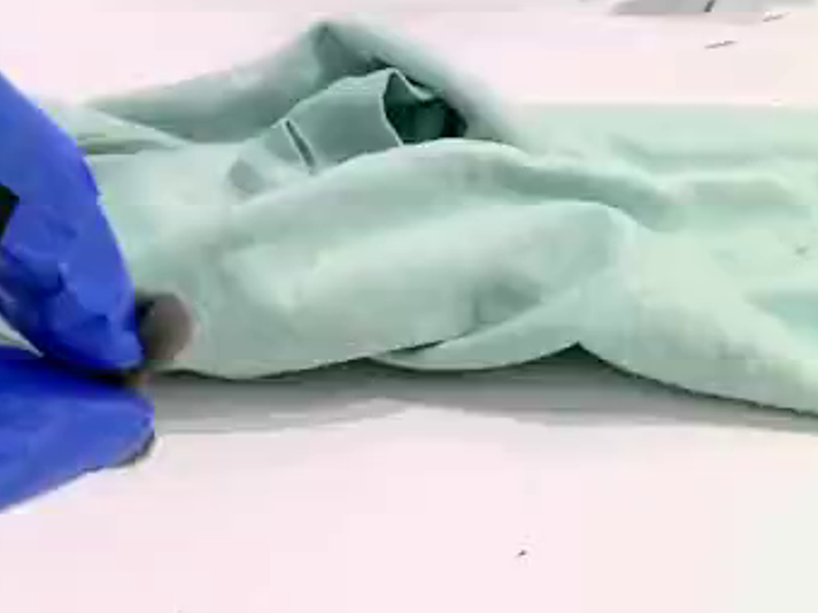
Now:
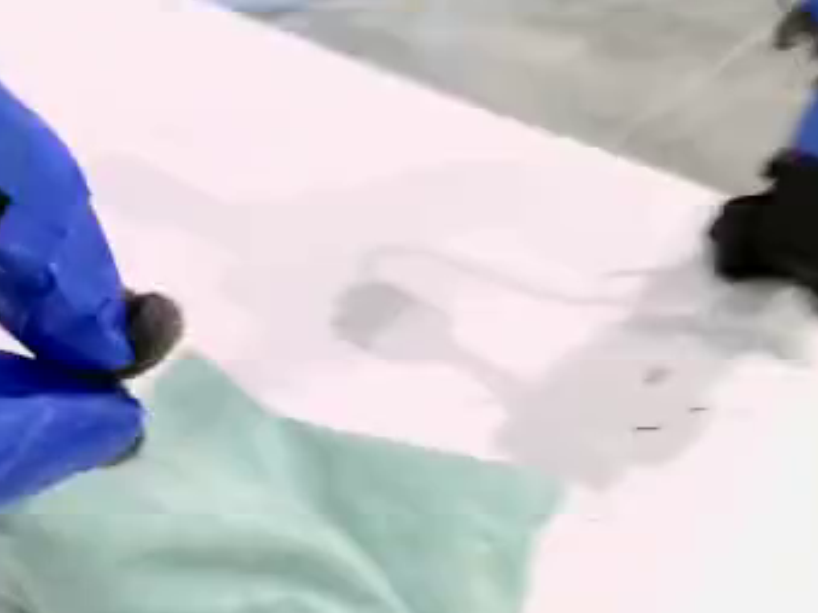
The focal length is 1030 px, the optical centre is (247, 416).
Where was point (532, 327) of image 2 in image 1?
hidden
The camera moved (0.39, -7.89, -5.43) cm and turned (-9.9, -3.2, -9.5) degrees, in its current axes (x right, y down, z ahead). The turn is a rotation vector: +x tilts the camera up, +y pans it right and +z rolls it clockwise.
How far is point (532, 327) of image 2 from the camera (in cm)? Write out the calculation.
Match in image 1: hidden, so can't triangulate
Estimated depth ≈ 35.5 cm
